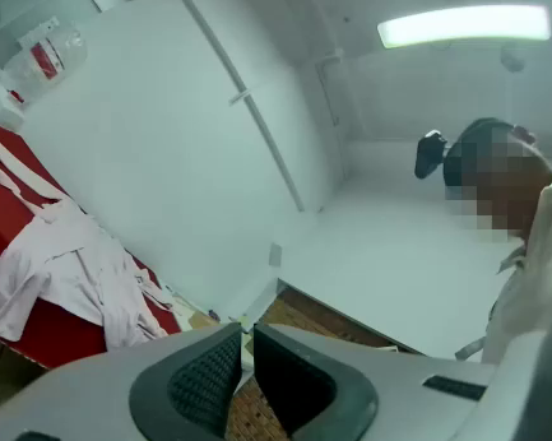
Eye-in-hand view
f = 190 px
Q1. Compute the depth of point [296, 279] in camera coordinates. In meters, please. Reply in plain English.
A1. Point [296, 279] is at a depth of 1.63 m.

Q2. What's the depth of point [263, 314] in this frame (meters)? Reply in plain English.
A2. The camera sees point [263, 314] at a depth of 1.67 m.

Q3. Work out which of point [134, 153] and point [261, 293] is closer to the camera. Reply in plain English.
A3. Of point [134, 153] and point [261, 293], nearest the camera position is point [134, 153].

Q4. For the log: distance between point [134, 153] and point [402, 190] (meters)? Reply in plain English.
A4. The real-world distance between point [134, 153] and point [402, 190] is approximately 2.37 m.

